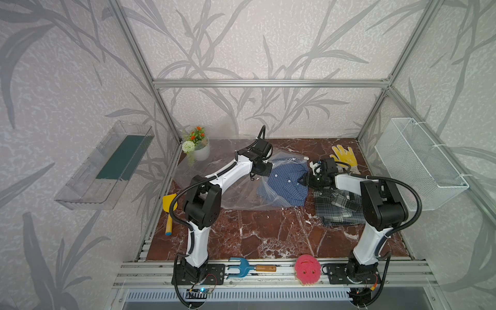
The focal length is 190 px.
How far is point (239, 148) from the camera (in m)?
1.176
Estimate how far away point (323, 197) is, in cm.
93.7
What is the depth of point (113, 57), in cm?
73.4
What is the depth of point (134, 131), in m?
0.880
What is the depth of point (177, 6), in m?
0.733
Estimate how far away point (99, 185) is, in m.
0.639
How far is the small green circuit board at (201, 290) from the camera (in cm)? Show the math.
Edge pixels: (191, 290), (211, 290)
Physical span ≈ 7.5 cm
Span in the image = 211 - 191 = 20 px
Depth = focal length × physical span / span in the image = 190 × 7.5 / 20 = 71.2 cm
